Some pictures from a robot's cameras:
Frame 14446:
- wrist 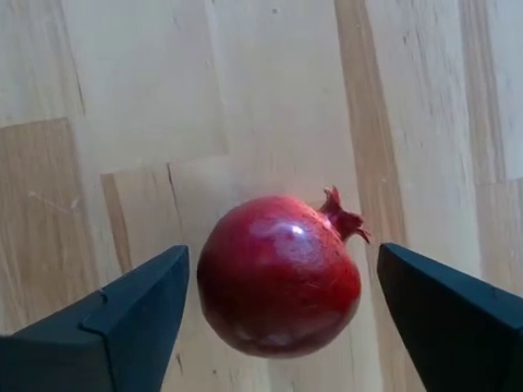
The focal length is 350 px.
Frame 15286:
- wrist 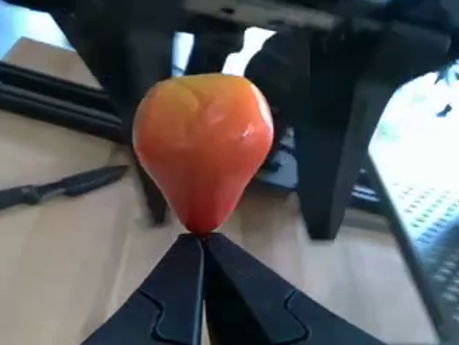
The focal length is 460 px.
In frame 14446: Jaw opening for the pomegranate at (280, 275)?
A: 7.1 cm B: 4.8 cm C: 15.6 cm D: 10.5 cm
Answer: B
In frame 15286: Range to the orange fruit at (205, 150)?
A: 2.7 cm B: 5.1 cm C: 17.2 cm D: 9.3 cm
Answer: D
